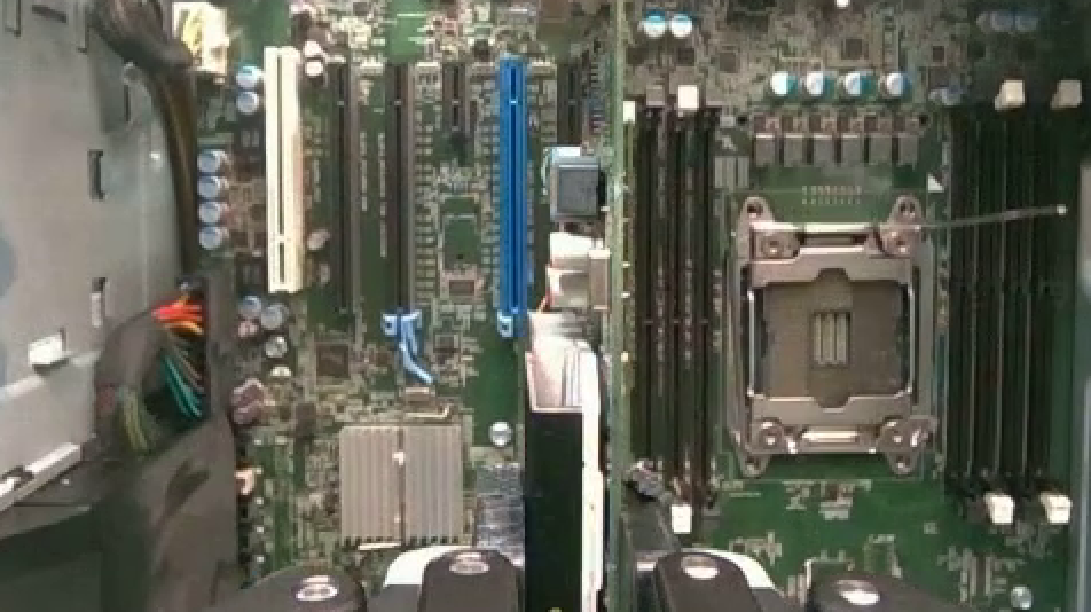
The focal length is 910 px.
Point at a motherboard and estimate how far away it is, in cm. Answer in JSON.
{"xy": [752, 170], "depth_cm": 32.8}
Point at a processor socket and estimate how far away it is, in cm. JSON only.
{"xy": [830, 351], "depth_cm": 32.9}
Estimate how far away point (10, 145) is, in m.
0.23
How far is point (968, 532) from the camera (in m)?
0.33
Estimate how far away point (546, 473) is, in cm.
11.8
